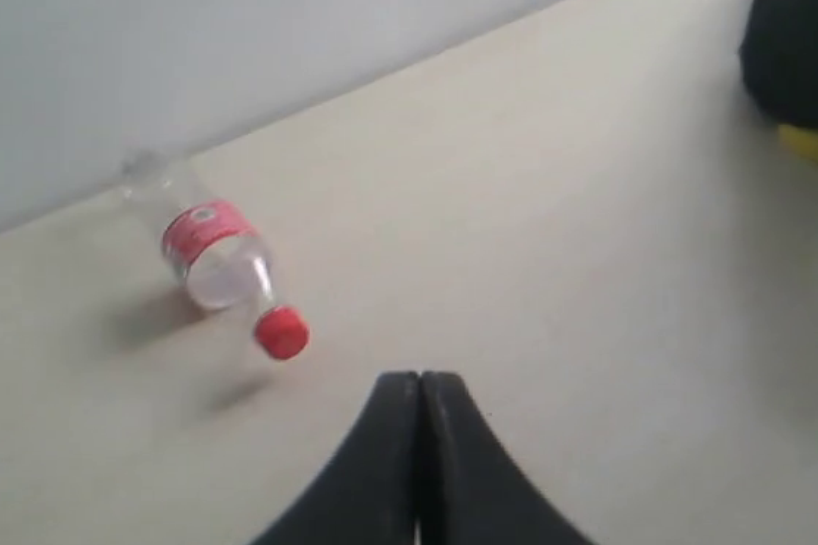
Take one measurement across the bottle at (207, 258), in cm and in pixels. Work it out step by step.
True size ≈ 6.0 cm
Opposite edges: (178, 279), (253, 228)
Size in pixels = √((253 − 178)² + (279 − 228)²) = 91 px
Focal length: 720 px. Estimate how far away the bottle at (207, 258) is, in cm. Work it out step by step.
Distance from the camera = focal length × true size ÷ size in pixels = 720 × 6.0 ÷ 91 = 47.5 cm
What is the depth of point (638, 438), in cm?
41.7
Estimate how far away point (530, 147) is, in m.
0.641
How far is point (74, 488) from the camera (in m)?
0.416
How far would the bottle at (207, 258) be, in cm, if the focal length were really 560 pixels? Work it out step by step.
Distance from the camera = focal length × true size ÷ size in pixels = 560 × 6.0 ÷ 91 = 36.9 cm
